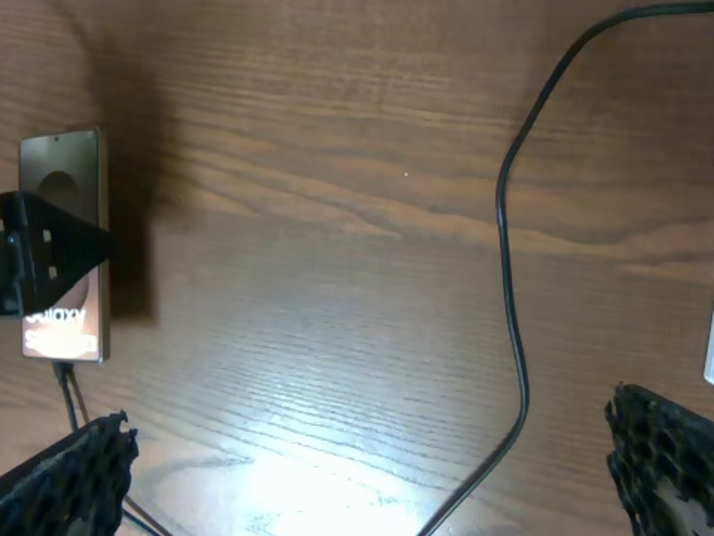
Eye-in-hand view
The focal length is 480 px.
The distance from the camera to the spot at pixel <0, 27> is 38.7 cm.
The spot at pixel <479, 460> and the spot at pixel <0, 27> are 50.1 cm apart.
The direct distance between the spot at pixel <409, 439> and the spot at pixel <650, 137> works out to 25.4 cm.
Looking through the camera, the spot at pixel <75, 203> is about 33.0 cm away.
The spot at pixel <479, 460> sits 32.8 cm from the camera.
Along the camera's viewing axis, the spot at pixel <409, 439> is 33.5 cm out.
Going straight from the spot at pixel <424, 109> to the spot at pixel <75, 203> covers 25.0 cm.
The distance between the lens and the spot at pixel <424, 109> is 33.1 cm.
